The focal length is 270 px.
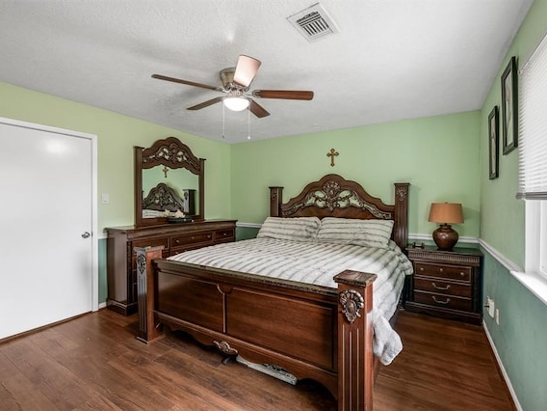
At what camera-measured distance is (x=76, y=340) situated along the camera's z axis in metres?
2.61

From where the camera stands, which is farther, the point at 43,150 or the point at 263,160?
the point at 263,160

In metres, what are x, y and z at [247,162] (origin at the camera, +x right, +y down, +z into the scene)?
(-0.45, -0.77, 4.97)

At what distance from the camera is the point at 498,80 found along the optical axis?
2265 mm

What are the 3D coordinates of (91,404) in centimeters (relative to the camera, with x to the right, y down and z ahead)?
(-116, 127, 178)

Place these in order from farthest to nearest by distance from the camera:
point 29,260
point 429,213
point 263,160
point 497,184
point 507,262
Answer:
point 263,160 → point 429,213 → point 29,260 → point 497,184 → point 507,262

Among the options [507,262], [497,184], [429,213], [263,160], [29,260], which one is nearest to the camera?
[507,262]

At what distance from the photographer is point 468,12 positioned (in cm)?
154

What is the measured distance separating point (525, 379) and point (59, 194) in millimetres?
4156

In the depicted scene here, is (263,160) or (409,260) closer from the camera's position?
(409,260)

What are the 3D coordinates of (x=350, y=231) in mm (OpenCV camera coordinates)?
(966, 321, 3435)

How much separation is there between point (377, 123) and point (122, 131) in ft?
11.0

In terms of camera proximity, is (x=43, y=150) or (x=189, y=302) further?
(x=43, y=150)

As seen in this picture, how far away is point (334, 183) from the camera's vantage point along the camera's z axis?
4.01 m

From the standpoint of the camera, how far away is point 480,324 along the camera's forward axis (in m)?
2.79

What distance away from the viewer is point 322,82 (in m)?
2.49

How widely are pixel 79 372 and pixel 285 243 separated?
2.28 meters

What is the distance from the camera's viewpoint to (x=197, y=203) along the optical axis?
15.0 feet

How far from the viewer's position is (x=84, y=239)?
3223mm

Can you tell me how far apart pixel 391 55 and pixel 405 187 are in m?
1.90

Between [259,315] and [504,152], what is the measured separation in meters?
2.18

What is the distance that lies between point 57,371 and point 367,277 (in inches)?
94.7

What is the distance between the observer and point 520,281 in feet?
4.91
